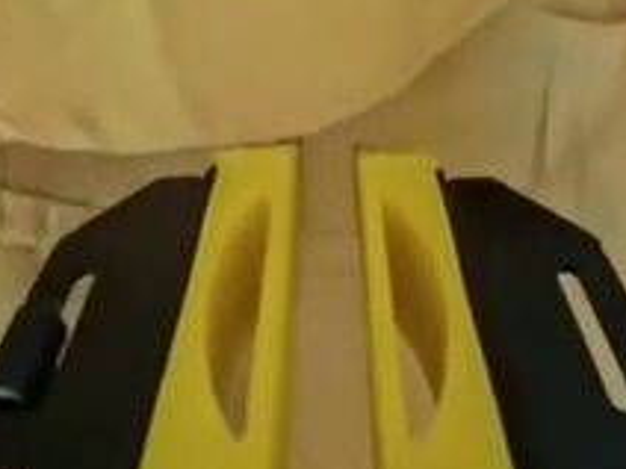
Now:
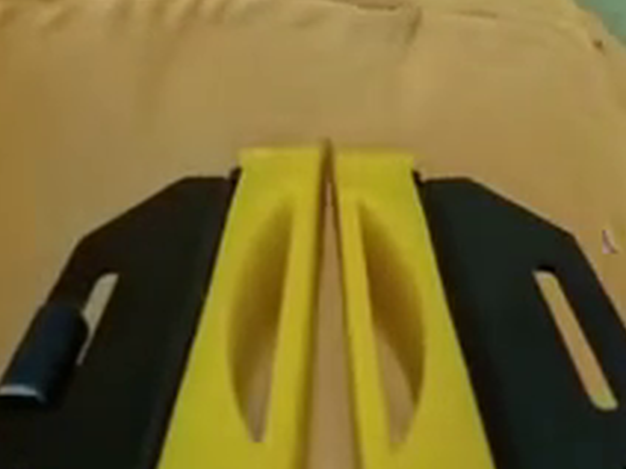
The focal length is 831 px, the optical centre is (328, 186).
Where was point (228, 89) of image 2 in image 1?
out of view
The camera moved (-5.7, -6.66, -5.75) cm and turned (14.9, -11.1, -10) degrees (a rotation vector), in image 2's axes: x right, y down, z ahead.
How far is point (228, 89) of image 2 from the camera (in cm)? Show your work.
In image 1: out of view, so can't triangulate
Depth by eye ≈ 25.5 cm
